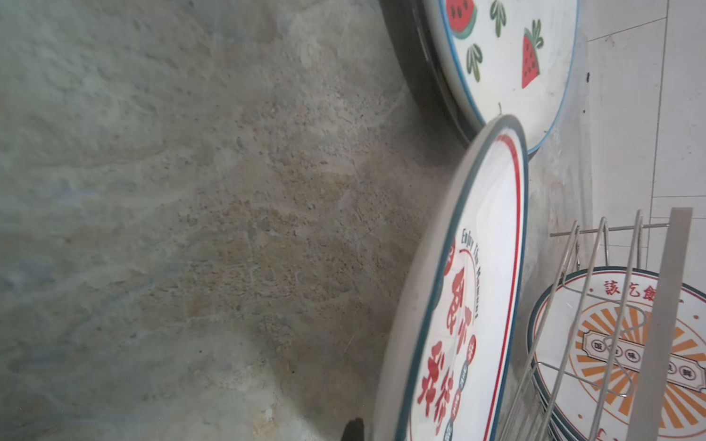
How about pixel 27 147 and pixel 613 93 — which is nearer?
pixel 27 147

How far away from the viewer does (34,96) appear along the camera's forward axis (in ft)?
0.27

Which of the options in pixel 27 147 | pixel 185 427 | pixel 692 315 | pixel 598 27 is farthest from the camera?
pixel 598 27

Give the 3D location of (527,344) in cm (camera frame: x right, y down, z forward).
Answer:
(16.3, 10.8, 27.5)

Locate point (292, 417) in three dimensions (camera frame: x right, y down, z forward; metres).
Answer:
(-0.026, 0.080, 0.130)

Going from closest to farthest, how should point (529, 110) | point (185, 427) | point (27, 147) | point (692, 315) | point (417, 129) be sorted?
point (27, 147), point (185, 427), point (417, 129), point (529, 110), point (692, 315)

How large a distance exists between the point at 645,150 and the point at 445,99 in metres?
0.50

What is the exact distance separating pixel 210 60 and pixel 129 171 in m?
0.04

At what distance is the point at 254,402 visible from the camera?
0.390 ft

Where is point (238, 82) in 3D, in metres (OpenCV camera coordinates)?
(-0.038, -0.042, 0.113)

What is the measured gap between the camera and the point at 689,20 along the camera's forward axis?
0.38 meters

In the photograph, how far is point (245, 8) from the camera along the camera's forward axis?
114mm

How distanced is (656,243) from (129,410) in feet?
2.38

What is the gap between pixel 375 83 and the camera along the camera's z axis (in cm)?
15.6

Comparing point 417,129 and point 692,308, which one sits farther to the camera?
point 692,308

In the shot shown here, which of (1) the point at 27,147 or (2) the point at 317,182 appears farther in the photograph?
(2) the point at 317,182

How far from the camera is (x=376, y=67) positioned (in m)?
0.16

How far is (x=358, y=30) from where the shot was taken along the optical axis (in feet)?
0.49

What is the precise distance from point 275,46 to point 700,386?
0.38 metres

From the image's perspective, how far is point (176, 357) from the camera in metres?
0.10

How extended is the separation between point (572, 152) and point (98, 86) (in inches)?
18.45

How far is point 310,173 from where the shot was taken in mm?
133

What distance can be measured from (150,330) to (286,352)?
0.05m
